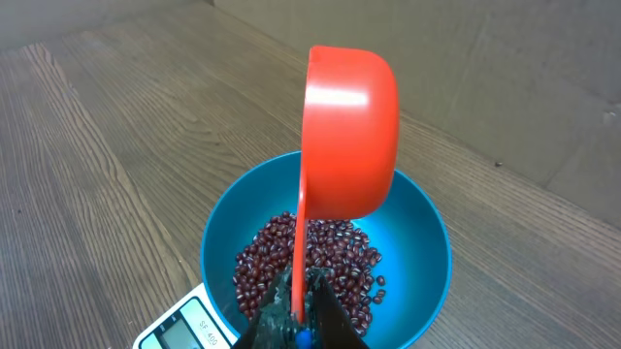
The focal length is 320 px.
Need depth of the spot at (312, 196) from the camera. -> About 100 millimetres.
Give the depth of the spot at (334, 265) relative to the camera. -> About 256 millimetres.
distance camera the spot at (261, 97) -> About 520 millimetres.
